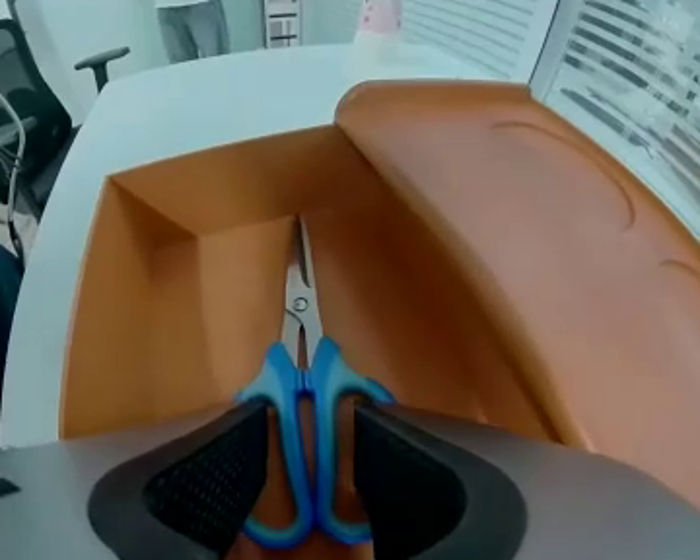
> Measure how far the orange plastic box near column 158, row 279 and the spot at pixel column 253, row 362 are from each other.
Just about 7.0 centimetres.
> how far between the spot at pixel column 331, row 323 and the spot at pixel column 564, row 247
Looks like 10.7 centimetres.
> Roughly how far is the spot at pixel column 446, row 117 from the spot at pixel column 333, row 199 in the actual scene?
About 7.9 centimetres.
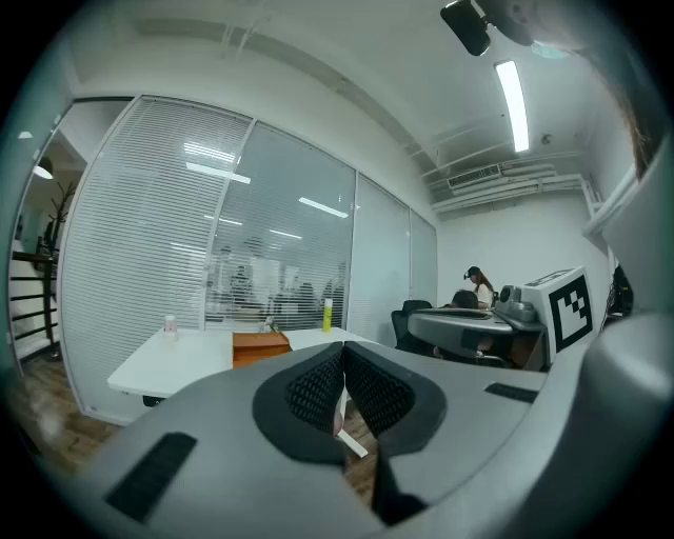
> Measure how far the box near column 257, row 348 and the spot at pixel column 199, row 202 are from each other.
Just about 89.1 centimetres.
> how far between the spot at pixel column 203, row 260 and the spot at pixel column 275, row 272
Looks like 44.9 centimetres.
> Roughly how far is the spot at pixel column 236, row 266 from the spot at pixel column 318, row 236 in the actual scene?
About 64.5 centimetres.
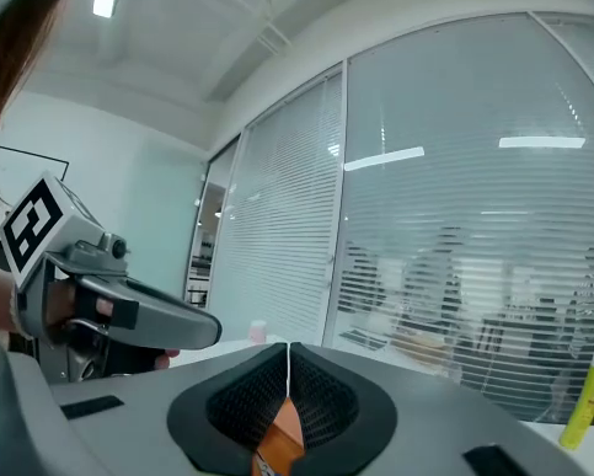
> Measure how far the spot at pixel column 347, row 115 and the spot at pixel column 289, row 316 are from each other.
Just about 95.6 centimetres.
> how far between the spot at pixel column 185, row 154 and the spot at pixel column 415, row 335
Looks like 261.1 centimetres.
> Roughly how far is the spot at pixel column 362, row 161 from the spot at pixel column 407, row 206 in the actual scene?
About 26.4 centimetres.
